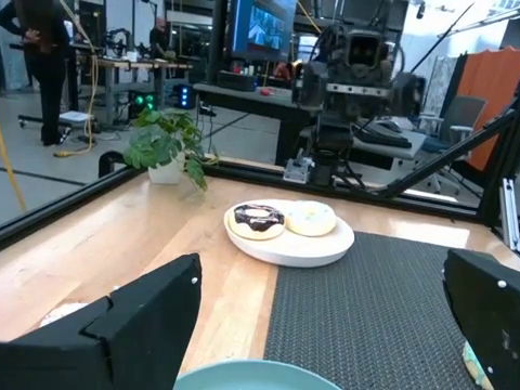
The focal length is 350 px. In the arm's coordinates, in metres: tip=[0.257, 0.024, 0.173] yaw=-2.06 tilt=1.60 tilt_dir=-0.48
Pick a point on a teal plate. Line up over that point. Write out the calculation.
Teal plate: at (235, 374)
Going straight down, the gripper lands: below the image
Offset right in the image ≈ -0.026 m
Offset up in the image ≈ 0.121 m
Image right, in the arm's axes = (cos(yaw), sin(yaw)) = (cos(-2.06), sin(-2.06)) = (-0.470, -0.883)
Image up, in the arm's axes = (-sin(yaw), cos(yaw)) = (0.883, -0.470)
Move = offset right × image right + offset up × image up = -0.026 × (-0.470, -0.883) + 0.121 × (0.883, -0.470) = (0.119, -0.034) m
Goal = tip + move = (0.257, 0.024) + (0.119, -0.034) = (0.376, -0.010) m
Length of the move = √(0.119² + (-0.034)²) = 0.124 m
Already lined up (within 0.02 m)? 0.124 ≥ 0.02, so no
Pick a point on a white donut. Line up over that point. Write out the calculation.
White donut: at (312, 220)
Going straight down, the gripper lands: below the image
Offset right in the image ≈ 0.046 m
Offset up in the image ≈ 0.394 m
Image right, in the arm's axes = (cos(yaw), sin(yaw)) = (cos(-2.06), sin(-2.06)) = (-0.470, -0.883)
Image up, in the arm's axes = (-sin(yaw), cos(yaw)) = (0.883, -0.470)
Move = offset right × image right + offset up × image up = 0.046 × (-0.470, -0.883) + 0.394 × (0.883, -0.470) = (0.326, -0.226) m
Goal = tip + move = (0.257, 0.024) + (0.326, -0.226) = (0.583, -0.202) m
Length of the move = √(0.326² + (-0.226)²) = 0.397 m
Already lined up (within 0.02 m)? 0.397 ≥ 0.02, so no
